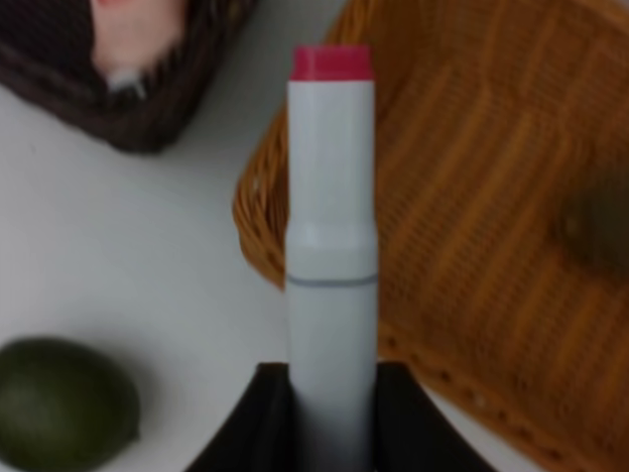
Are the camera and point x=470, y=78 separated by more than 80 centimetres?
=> no
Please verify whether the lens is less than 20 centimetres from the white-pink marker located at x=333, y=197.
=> yes
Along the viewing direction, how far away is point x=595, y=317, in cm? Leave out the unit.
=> 30.9
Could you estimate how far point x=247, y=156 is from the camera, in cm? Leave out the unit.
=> 33.8
